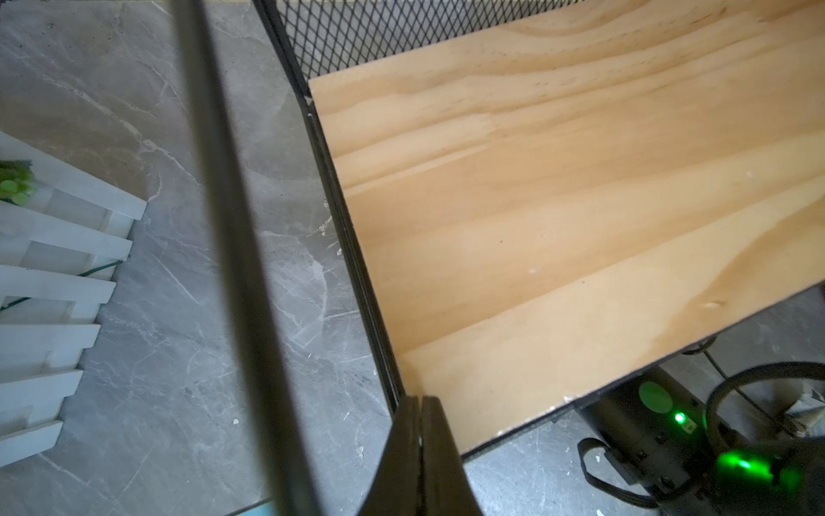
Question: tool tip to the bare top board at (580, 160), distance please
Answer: 12.7 centimeters away.

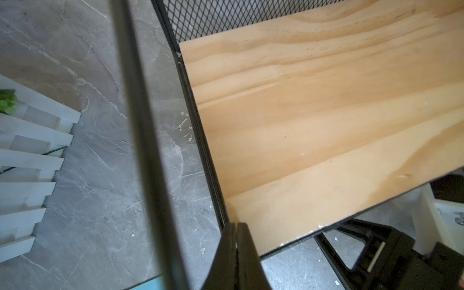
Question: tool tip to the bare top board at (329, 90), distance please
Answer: 12.8 centimeters away.

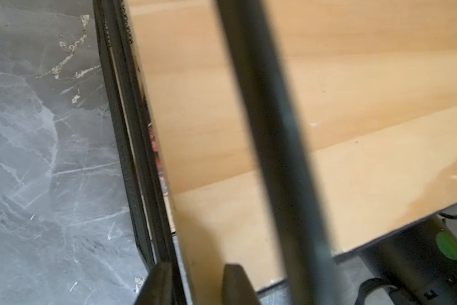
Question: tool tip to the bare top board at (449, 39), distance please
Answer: 15.1 centimeters away.

